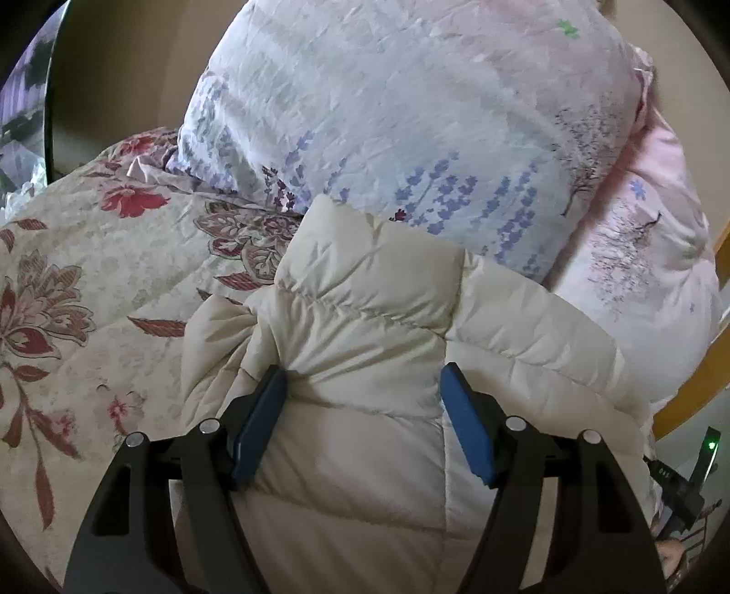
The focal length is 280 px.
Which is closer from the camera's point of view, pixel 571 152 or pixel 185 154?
pixel 571 152

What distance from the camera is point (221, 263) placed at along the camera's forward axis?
172mm

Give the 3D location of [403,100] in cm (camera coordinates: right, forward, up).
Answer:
(2.7, 15.6, 13.3)

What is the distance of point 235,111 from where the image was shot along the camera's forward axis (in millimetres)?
168

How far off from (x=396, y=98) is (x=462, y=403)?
0.185 metres

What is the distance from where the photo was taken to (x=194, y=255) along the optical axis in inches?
6.53

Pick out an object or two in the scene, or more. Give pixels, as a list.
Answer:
- floral bedspread (69, 274)
- cream quilted puffer jacket (365, 320)

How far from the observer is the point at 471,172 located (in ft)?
0.577

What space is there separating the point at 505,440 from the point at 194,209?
0.246m

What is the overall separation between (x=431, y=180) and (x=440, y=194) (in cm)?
1.2

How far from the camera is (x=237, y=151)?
0.187 m

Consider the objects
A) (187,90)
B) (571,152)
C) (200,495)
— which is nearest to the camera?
(200,495)

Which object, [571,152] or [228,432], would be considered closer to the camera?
[228,432]

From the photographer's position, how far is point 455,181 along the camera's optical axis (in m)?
0.181

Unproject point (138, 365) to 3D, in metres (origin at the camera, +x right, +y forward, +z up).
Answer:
(-0.116, 0.108, -0.035)

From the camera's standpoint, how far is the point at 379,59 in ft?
0.465

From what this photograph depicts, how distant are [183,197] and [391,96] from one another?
18.4 cm

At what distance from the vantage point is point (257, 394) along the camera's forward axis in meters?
0.090
